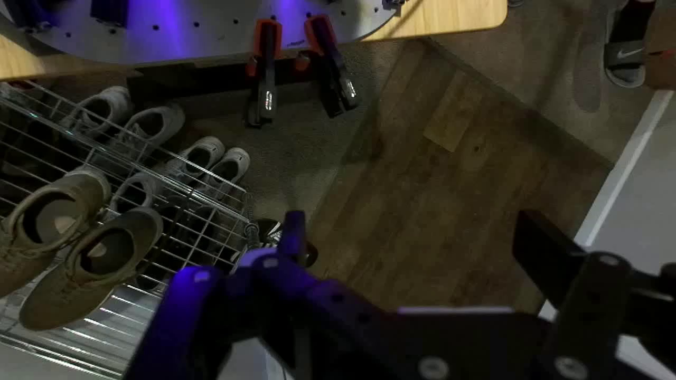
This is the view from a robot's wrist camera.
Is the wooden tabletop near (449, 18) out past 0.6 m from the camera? no
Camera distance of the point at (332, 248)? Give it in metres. 1.41 m
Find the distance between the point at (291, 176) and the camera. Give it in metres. 1.33 m
